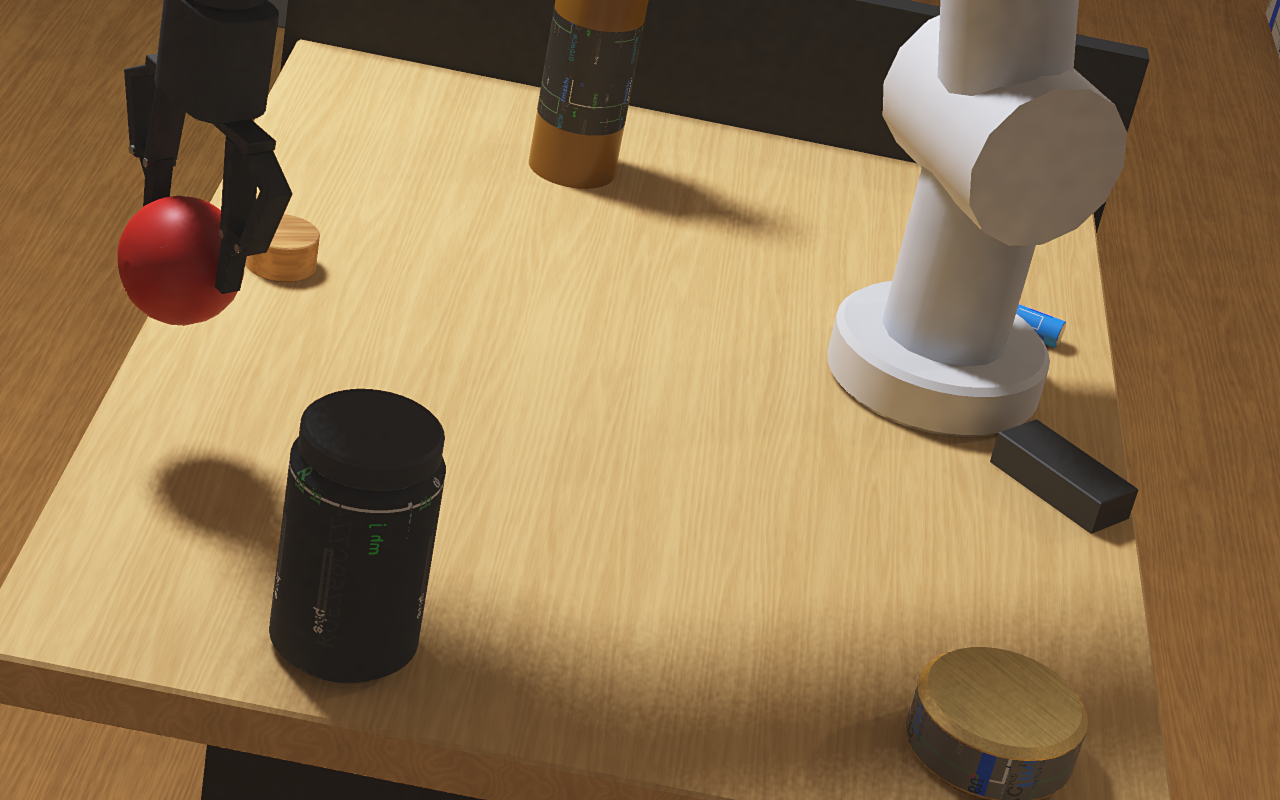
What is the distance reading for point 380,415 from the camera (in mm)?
1178

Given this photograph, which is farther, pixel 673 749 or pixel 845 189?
pixel 845 189

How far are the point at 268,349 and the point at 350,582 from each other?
0.31 meters

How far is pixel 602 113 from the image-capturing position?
1.67 metres

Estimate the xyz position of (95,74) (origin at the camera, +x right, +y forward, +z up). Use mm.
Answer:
(-747, 3464, 446)

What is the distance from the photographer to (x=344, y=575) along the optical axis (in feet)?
3.84

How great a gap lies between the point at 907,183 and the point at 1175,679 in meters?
1.08

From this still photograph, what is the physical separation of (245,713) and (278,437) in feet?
0.76

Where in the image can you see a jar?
(357,535)

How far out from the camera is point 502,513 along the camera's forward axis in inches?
53.35

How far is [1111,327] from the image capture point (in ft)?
11.01

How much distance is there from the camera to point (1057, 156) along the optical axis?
4.667 feet

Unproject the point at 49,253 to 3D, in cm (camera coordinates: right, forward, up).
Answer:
(-71.0, 303.8, 17.6)

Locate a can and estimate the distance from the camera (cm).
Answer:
[996,724], 121.5 cm

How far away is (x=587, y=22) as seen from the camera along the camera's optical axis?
1.63 m

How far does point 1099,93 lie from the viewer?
1.42 m

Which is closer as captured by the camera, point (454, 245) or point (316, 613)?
point (316, 613)

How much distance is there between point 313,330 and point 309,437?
0.33 m
